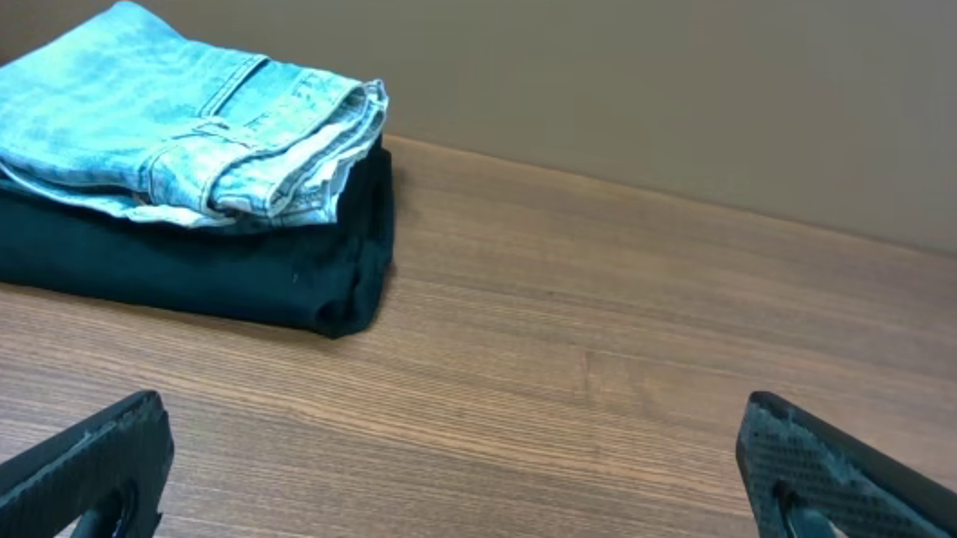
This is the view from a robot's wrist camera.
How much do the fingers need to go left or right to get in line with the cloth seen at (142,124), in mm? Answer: The lateral move that lines the hand up with the cloth seen at (142,124) is 198 millimetres to the left.
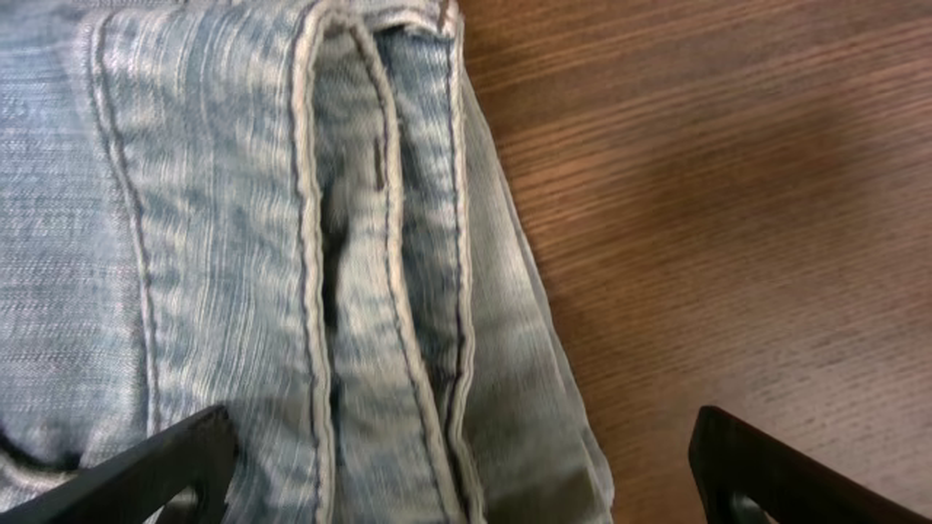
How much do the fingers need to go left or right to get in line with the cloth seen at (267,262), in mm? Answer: The lateral move that lines the hand up with the cloth seen at (267,262) is 45 millimetres to the left.
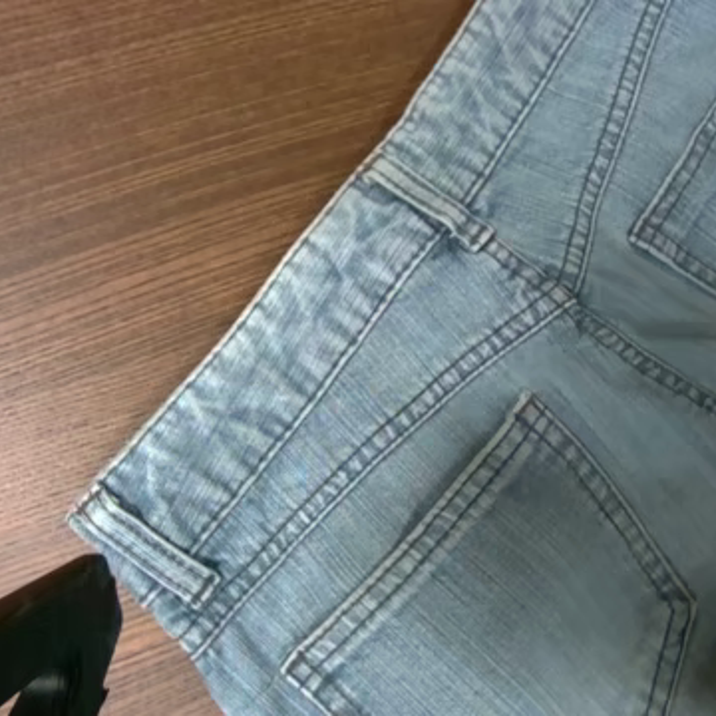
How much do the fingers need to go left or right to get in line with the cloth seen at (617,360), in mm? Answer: The lateral move that lines the hand up with the cloth seen at (617,360) is 74 millimetres to the right.
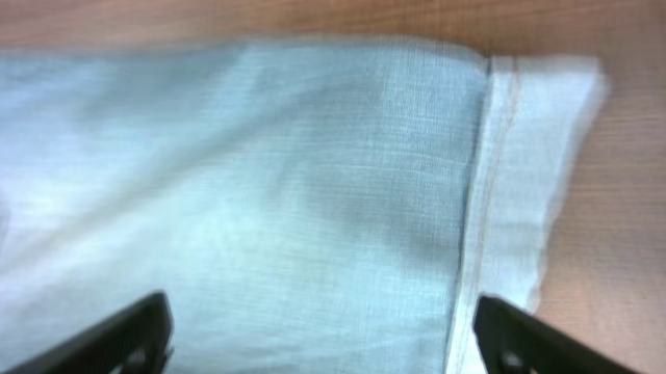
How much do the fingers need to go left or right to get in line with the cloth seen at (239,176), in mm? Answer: The lateral move that lines the hand up with the cloth seen at (239,176) is 47 millimetres to the left.
